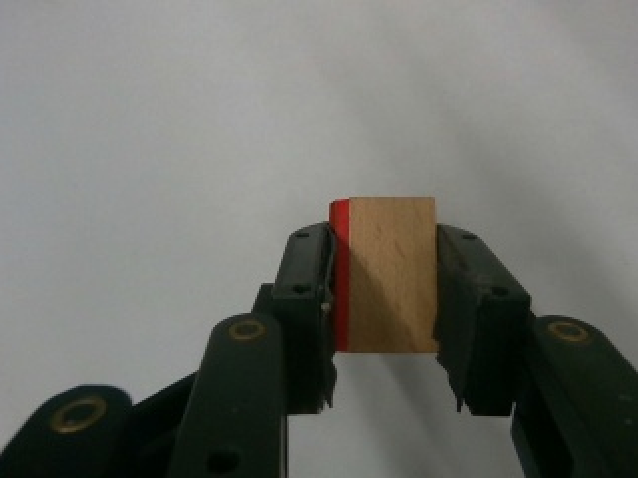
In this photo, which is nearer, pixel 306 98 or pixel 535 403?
pixel 535 403

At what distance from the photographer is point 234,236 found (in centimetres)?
15.5

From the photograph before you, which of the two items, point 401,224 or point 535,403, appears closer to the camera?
point 535,403

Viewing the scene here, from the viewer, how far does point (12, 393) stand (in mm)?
154

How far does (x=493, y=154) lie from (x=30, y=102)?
0.605 feet

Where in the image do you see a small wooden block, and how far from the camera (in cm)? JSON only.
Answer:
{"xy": [385, 273], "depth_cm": 9.3}

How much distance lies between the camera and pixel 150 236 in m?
0.160

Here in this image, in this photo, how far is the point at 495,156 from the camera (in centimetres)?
14.8

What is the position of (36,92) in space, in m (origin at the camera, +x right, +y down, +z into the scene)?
(-0.116, -0.061, 0.183)

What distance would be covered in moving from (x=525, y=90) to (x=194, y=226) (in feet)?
0.422

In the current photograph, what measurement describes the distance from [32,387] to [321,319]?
0.428 feet

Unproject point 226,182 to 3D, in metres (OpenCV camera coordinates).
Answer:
(-0.034, -0.021, 0.161)

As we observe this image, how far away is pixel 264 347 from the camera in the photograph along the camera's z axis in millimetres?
67

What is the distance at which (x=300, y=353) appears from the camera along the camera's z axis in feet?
0.252

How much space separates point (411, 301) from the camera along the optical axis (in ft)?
0.299

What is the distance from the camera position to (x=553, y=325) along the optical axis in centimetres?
7.0

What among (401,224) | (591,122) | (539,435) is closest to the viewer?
(539,435)

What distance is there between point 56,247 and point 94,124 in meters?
0.051
